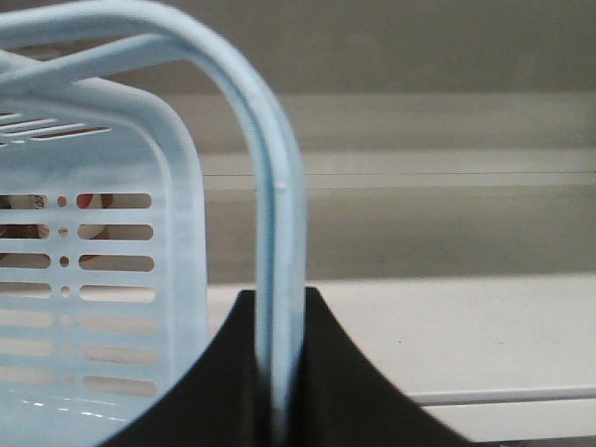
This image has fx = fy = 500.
The camera's distance to the surface at (x=485, y=393) comes out to 37.9 centimetres.
Of the surface at (x=518, y=426) and the surface at (x=495, y=148), the one farther from the camera is the surface at (x=495, y=148).
Of the two, the surface at (x=364, y=266) and the surface at (x=200, y=348), the farther is the surface at (x=364, y=266).
The extra depth of the surface at (x=381, y=40) over the surface at (x=123, y=430) is 52.4 centimetres.
The surface at (x=518, y=426) lies at a distance from the surface at (x=123, y=430) of about 38.1 centimetres.
